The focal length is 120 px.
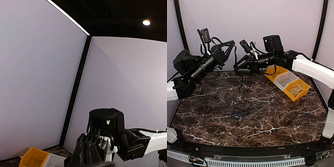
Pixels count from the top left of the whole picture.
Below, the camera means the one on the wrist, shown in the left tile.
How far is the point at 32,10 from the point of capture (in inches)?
19.52

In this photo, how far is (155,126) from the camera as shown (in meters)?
0.606

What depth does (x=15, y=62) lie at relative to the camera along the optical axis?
1.660 ft

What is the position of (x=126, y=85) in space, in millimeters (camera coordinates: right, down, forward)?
(279, 15, 748)

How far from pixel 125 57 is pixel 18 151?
935mm

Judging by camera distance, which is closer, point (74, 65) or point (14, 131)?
point (14, 131)

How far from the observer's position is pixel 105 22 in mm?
2604

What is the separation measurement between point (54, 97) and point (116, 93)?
42.0 cm

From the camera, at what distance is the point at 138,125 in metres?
0.663

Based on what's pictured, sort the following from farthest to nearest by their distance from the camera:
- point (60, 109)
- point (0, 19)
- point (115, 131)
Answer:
point (60, 109) > point (0, 19) > point (115, 131)

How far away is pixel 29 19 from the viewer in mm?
500

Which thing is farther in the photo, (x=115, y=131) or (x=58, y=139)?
(x=58, y=139)

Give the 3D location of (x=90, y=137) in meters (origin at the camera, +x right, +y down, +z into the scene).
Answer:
(0.007, 0.063, 0.128)

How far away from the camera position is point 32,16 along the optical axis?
19.92 inches

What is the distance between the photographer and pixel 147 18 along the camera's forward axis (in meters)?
2.146

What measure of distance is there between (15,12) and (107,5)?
8.475ft

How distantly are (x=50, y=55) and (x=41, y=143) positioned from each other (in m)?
0.608

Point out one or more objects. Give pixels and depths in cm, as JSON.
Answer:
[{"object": "yellow bin", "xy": [35, 157], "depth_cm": 61.2}]
